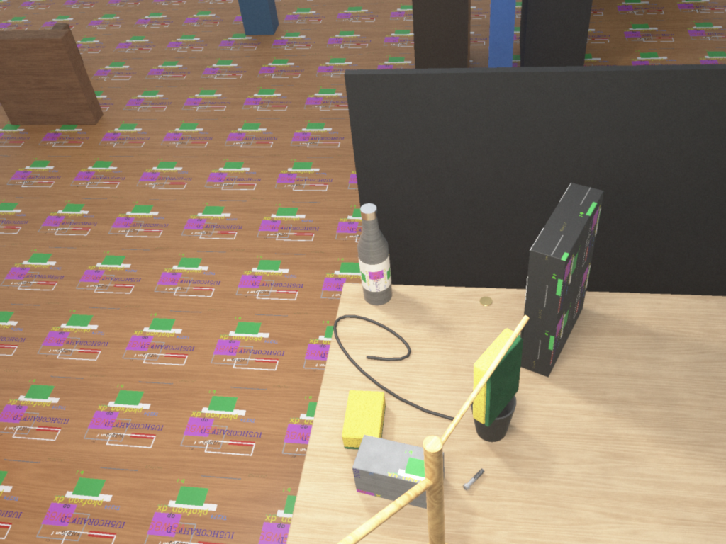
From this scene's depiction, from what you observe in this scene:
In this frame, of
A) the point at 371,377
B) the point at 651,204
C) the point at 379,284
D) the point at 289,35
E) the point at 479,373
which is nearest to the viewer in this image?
the point at 479,373

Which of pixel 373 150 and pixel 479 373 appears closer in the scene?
pixel 479 373

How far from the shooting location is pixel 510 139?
1.550 metres

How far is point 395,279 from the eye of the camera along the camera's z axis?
6.244 feet

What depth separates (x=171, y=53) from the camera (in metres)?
3.947

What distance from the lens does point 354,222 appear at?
275.3 cm

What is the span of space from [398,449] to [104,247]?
2012 mm

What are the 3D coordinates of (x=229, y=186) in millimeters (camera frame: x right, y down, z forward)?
(-564, -360, 2998)

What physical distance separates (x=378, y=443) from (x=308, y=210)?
1798mm

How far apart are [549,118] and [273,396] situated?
3.920ft

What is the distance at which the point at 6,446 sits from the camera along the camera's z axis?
2.148 m

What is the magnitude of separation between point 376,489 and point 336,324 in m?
0.382

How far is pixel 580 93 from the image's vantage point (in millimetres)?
1452

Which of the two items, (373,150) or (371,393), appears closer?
(371,393)

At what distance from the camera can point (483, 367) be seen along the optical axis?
32.23 inches

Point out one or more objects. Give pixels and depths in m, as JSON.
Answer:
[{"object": "bottle", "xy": [373, 259], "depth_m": 1.364}]

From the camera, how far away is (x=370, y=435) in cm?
118.8

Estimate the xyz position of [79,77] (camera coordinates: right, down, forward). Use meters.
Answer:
(-1.319, -0.904, 3.302)
